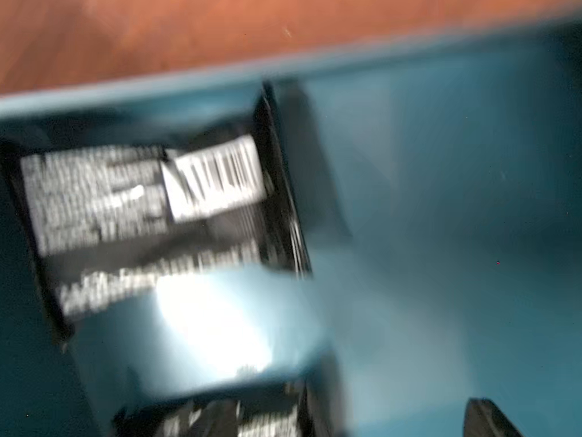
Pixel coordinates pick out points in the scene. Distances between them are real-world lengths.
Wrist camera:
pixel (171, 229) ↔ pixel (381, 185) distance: 0.067 m.
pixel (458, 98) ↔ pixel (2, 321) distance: 0.149 m.
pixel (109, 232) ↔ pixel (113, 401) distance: 0.072 m.
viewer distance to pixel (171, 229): 0.110 m.
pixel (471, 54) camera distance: 0.118 m.
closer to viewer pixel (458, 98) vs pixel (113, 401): Pixel (458, 98).
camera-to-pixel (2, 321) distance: 0.122 m.
